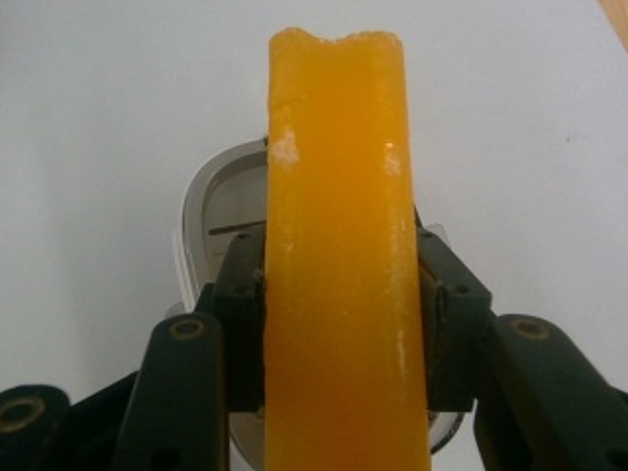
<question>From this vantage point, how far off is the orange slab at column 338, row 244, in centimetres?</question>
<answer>About 8.2 cm from the camera.</answer>
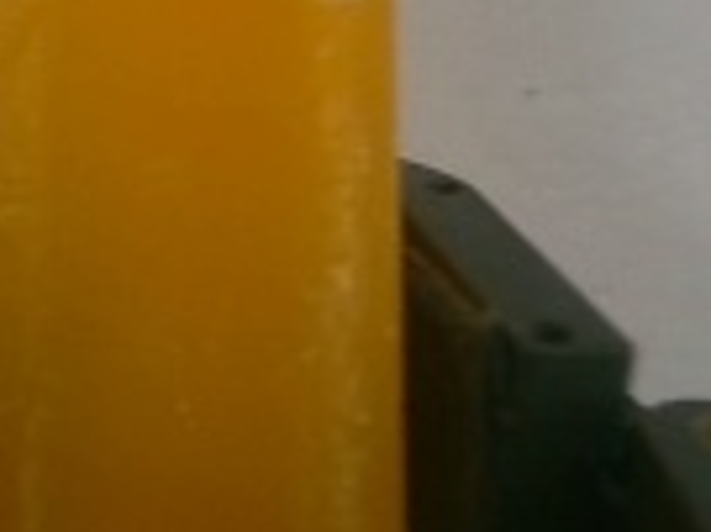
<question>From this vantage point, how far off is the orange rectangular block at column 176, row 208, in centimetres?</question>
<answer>About 7.5 cm from the camera.</answer>
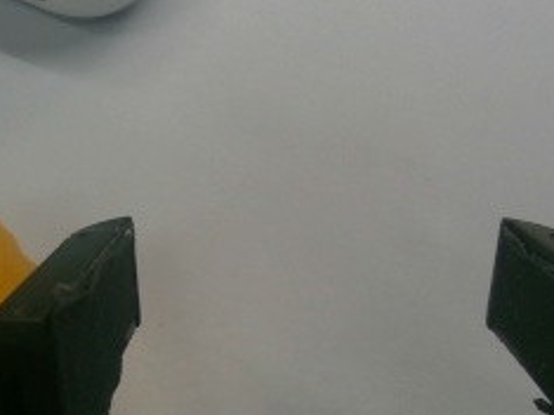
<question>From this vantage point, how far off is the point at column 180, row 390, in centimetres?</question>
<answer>About 17.1 cm from the camera.</answer>
